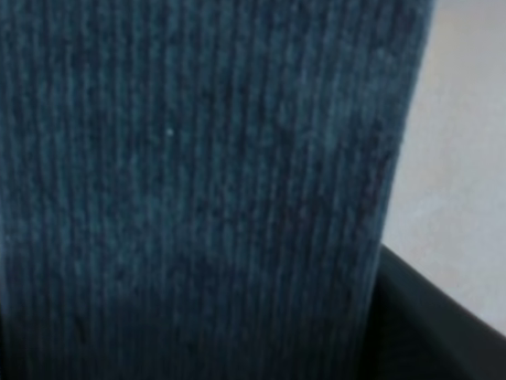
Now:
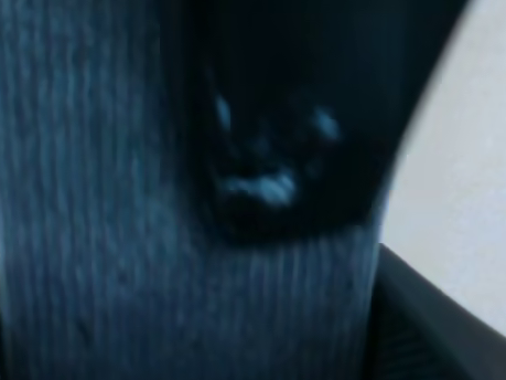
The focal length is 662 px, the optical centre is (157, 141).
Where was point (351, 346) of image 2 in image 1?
on the gripper
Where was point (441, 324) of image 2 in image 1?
on the gripper
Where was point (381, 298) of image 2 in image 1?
on the gripper
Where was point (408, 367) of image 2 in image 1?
on the gripper
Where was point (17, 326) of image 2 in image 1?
on the gripper
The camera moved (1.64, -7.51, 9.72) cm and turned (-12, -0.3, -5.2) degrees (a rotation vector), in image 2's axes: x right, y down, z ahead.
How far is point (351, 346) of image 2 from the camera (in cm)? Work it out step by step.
Match in image 1: it moves with the camera, so can't triangulate
Depth ≈ 10.3 cm
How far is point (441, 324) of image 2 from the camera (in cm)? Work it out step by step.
Match in image 1: it moves with the camera, so can't triangulate
Depth ≈ 8.8 cm
